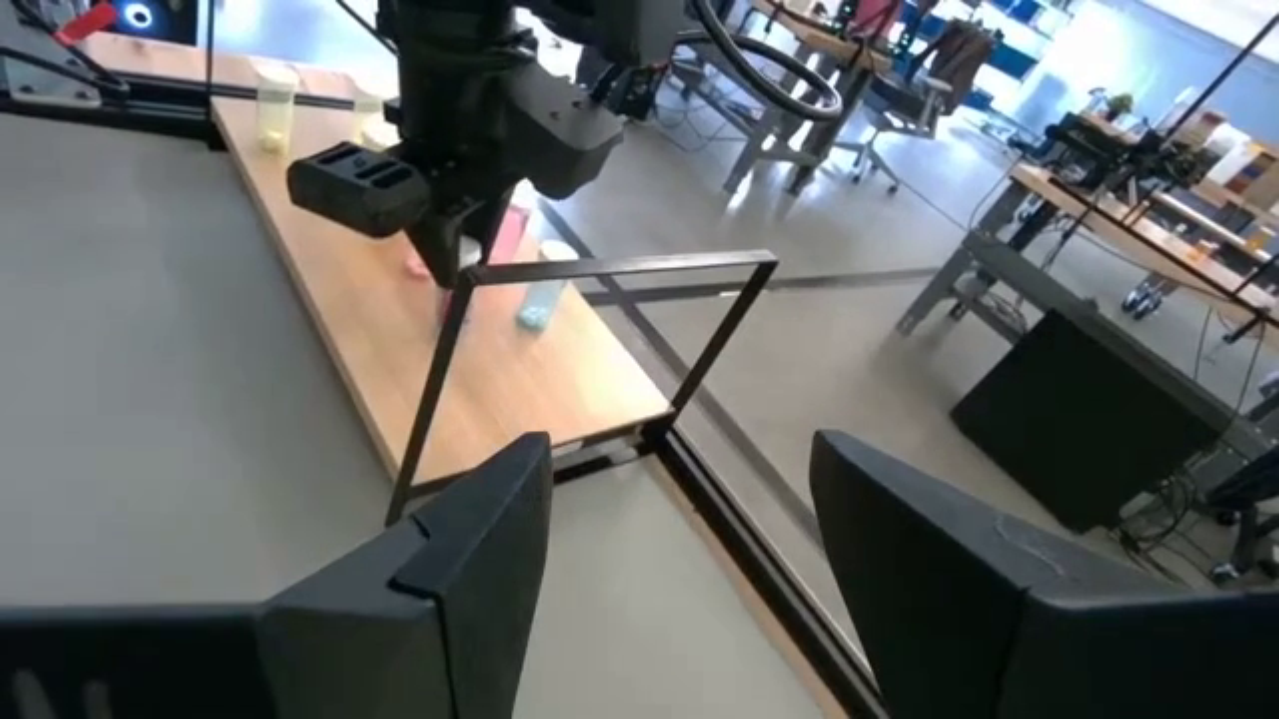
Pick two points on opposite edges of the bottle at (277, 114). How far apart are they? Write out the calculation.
Real span ~ 6.3 cm
Edge pixels: (277, 64), (277, 152)
Span in the image = 152 - 64 = 88 px
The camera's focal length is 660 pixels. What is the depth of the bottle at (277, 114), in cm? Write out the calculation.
Distance = focal length * real span / span in the image = 660 * 6.3 / 88 = 47.2 cm
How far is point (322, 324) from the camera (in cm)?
39.0
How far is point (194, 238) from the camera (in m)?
0.46
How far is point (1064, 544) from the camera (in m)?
0.07
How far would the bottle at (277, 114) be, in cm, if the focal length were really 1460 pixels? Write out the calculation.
Distance = focal length * real span / span in the image = 1460 * 6.3 / 88 = 104.5 cm
